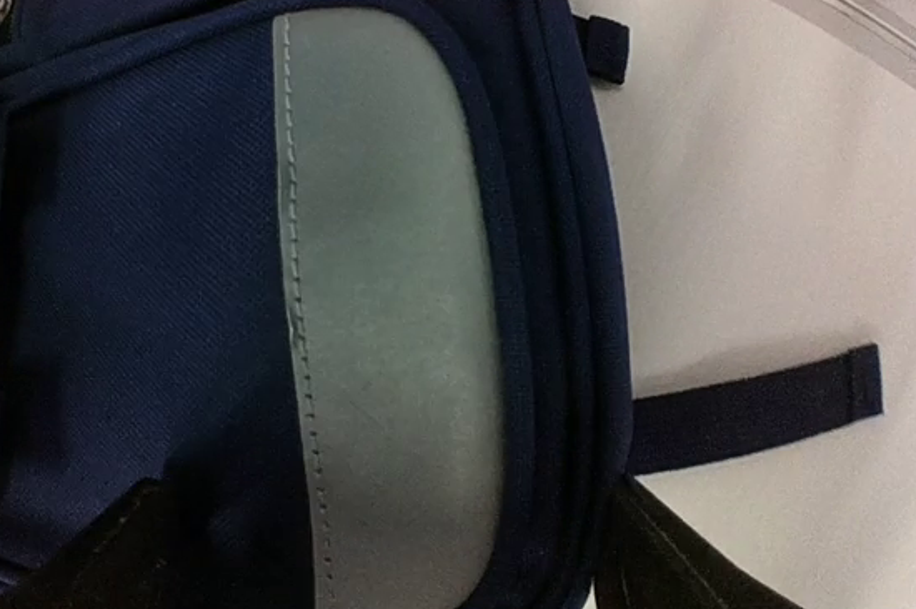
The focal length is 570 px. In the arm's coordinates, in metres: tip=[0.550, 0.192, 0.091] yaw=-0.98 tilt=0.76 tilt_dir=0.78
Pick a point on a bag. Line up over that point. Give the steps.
Bag: pixel (245, 255)
Spot straight below the gripper: (403, 509)
Gap right in the picture: about -0.023 m
Gap up in the picture: about 0.044 m
Picture right, in the arm's axes = (cos(yaw), sin(yaw)) = (cos(-0.98), sin(-0.98)) = (0.557, -0.830)
Picture up, in the arm's axes = (-sin(yaw), cos(yaw)) = (0.830, 0.557)
Move = gap right * picture right + gap up * picture up = -0.023 * (0.557, -0.830) + 0.044 * (0.830, 0.557) = (0.024, 0.044) m
New position = tip + move = (0.550, 0.192) + (0.024, 0.044) = (0.574, 0.236) m
Distance to move = sqrt(0.024^2 + 0.044^2) = 0.050 m
Already lined up (within 0.02 m)? 0.050 >= 0.02, so no
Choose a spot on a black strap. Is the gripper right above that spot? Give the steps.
Black strap: pixel (730, 420)
Spot straight below the gripper: (403, 509)
Gap right in the picture: about 0.096 m
Gap up in the picture: about 0.004 m
Picture right, in the arm's axes = (cos(yaw), sin(yaw)) = (cos(-0.98), sin(-0.98)) = (0.557, -0.830)
Picture up, in the arm's axes = (-sin(yaw), cos(yaw)) = (0.830, 0.557)
Move = gap right * picture right + gap up * picture up = 0.096 * (0.557, -0.830) + 0.004 * (0.830, 0.557) = (0.057, -0.077) m
New position = tip + move = (0.550, 0.192) + (0.057, -0.077) = (0.607, 0.115) m
Distance to move = sqrt(0.057^2 + (-0.077)^2) = 0.096 m
Lined up (within 0.02 m)? 0.096 >= 0.02, so no
